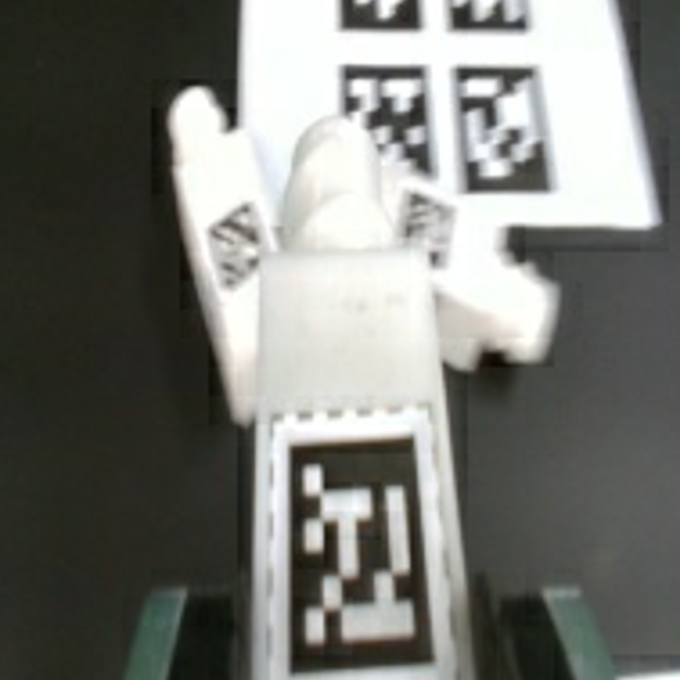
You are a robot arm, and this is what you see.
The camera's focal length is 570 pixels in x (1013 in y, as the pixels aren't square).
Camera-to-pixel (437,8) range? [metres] 0.316 m
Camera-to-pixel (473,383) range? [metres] 0.256 m
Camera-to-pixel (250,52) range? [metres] 0.297 m
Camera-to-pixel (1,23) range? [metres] 0.291 m
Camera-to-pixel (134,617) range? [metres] 0.216 m
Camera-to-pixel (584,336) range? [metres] 0.268 m
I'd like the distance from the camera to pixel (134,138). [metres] 0.277 m
